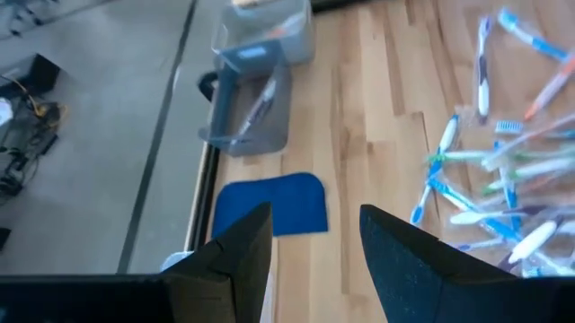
[request] Give me the difference in range between the spot at pixel (x=311, y=91) and the spot at pixel (x=418, y=187), the first being farther.
[reply] 0.5 feet
[request] Give me the difference in range between the spot at pixel (x=40, y=49) and the spot at pixel (x=110, y=239), the first being farther.
[reply] 4.7 feet
[request] Give me the difference in range between the spot at pixel (x=4, y=142) and the spot at pixel (x=311, y=241), the first being farther.
[reply] 6.6 feet
